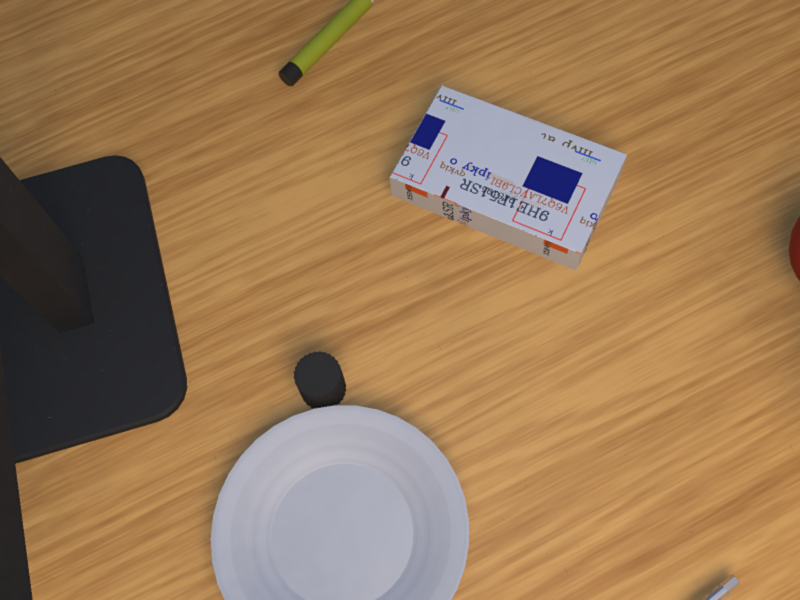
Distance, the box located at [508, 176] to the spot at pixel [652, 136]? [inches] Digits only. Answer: 5.0
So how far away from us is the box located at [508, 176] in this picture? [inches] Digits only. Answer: 27.0
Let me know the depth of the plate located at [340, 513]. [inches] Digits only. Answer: 24.5
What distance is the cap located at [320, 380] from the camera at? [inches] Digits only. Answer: 24.8
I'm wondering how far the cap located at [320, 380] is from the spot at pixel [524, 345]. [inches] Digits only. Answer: 5.7
